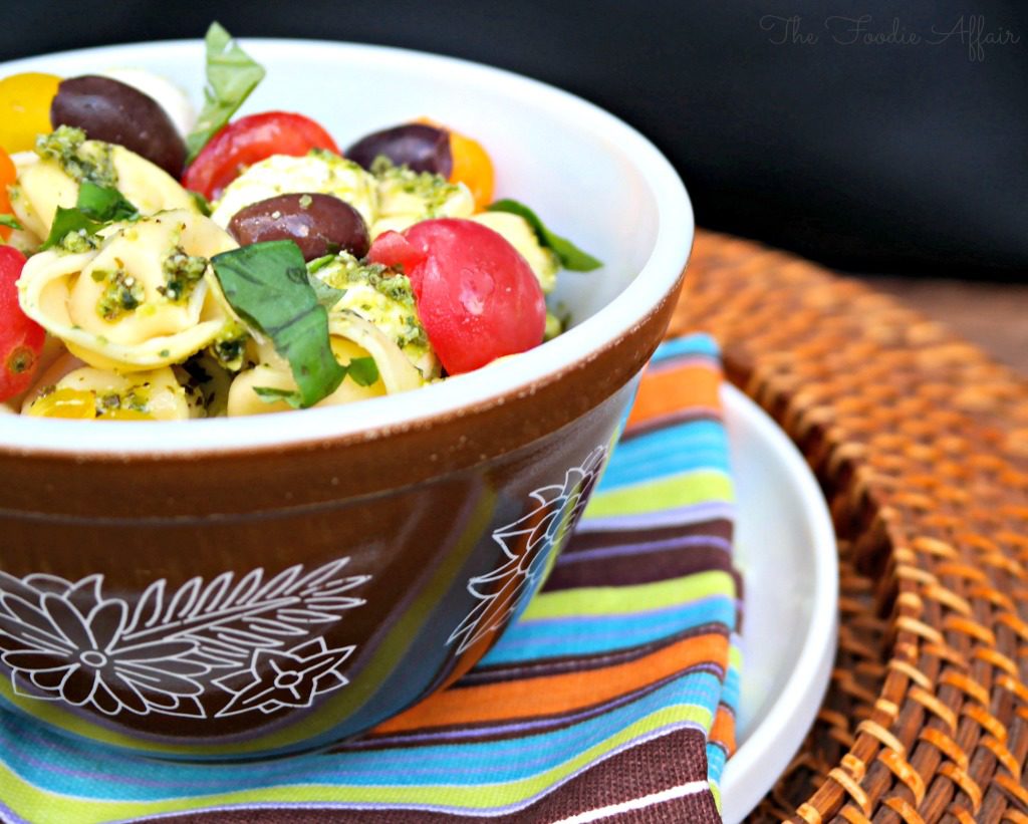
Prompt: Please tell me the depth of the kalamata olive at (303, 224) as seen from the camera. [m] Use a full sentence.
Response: The distance between the lens and the kalamata olive at (303, 224) is 0.278 m.

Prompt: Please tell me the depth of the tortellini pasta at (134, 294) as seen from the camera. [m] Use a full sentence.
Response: The distance between the lens and the tortellini pasta at (134, 294) is 0.252 m.

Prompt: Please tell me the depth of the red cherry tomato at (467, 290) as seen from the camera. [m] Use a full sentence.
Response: The distance between the lens and the red cherry tomato at (467, 290) is 0.272 m.

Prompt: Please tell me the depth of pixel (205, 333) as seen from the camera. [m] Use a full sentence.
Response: The distance between the lens and pixel (205, 333) is 0.252 m.

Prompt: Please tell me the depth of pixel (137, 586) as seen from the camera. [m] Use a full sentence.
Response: The distance between the lens and pixel (137, 586) is 0.241 m.

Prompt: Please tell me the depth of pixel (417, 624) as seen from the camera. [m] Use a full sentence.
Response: The distance between the lens and pixel (417, 624) is 0.265 m.

